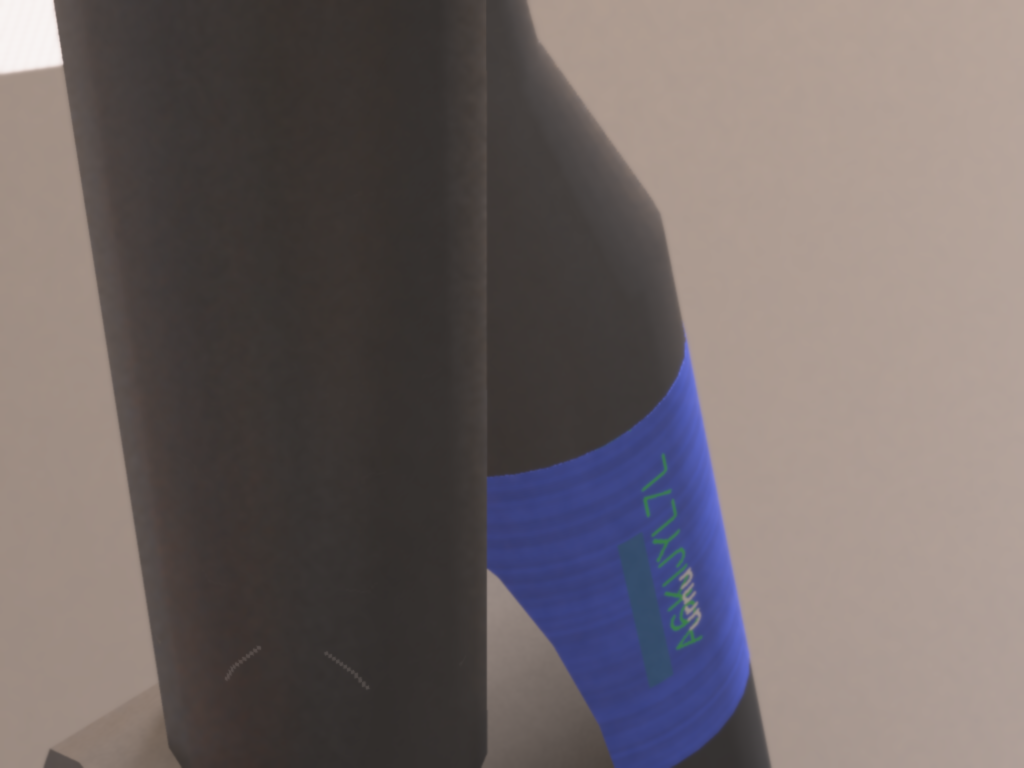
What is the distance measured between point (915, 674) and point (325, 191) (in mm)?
349

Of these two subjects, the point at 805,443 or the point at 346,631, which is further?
the point at 805,443

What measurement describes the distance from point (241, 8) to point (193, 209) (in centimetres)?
3.1

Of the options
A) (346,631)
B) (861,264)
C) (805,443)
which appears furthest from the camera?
(861,264)

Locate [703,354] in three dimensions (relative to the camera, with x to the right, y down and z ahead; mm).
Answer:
(44, -7, 742)

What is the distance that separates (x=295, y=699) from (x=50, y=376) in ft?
1.31

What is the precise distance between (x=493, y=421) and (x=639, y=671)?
6.3 cm

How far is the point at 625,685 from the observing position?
568 millimetres

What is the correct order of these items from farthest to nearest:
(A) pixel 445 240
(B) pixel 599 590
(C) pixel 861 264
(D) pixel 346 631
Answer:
(C) pixel 861 264 → (B) pixel 599 590 → (D) pixel 346 631 → (A) pixel 445 240

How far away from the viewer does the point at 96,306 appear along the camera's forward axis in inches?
31.69

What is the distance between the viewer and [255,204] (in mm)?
322

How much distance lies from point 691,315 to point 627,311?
227mm

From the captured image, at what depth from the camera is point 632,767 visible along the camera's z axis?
0.58 m

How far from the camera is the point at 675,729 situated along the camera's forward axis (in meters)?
0.58

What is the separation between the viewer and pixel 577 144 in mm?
523

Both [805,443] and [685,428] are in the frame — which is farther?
[805,443]

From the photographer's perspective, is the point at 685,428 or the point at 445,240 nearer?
the point at 445,240

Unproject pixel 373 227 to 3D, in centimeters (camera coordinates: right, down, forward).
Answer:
(-1.4, -1.6, 32.8)

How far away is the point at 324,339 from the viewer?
0.34 metres

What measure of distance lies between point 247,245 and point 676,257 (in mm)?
452

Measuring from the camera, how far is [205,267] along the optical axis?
33.1 cm

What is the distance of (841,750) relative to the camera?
0.63 m

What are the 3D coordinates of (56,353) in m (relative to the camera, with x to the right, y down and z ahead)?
(-0.112, -0.007, 0.792)
